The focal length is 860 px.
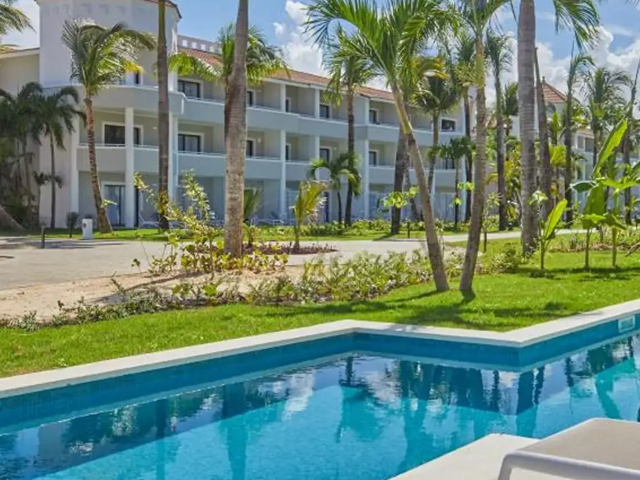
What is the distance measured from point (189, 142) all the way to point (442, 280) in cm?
2989

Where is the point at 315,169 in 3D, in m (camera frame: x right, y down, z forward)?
(-0.02, -2.98, 35.89)

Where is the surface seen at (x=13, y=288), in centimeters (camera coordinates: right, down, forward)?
(-492, 75, 1501)

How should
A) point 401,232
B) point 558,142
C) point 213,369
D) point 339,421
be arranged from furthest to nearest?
point 558,142, point 401,232, point 213,369, point 339,421

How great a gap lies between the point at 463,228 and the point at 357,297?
19.8m

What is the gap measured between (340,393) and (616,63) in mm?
42182

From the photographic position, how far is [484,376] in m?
8.16

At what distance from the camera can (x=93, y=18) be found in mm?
37525

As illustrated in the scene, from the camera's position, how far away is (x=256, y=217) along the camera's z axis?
40845mm

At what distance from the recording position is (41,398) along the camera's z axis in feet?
23.5

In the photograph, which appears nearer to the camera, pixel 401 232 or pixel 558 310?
pixel 558 310

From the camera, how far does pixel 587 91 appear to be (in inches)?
1781

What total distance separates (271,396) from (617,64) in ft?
140

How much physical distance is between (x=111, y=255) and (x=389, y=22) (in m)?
12.7

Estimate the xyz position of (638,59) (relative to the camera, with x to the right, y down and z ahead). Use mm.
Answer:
(16550, -9397, 42137)

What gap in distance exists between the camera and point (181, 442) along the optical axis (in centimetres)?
637

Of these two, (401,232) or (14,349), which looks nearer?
(14,349)

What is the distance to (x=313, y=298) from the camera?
1268cm

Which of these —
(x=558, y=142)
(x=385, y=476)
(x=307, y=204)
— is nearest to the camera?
(x=385, y=476)

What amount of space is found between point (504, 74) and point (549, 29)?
57.3ft

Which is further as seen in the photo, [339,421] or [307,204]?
[307,204]

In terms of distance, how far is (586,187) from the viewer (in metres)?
15.2

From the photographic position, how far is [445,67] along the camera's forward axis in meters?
22.0
